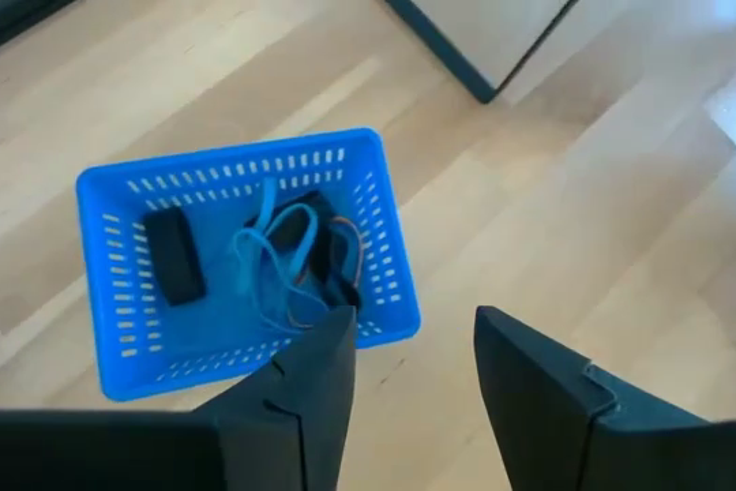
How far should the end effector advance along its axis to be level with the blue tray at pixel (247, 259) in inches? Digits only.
5.4
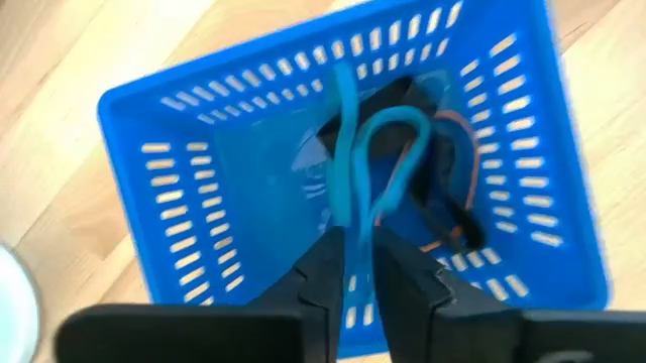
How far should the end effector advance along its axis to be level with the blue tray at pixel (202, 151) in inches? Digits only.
2.4
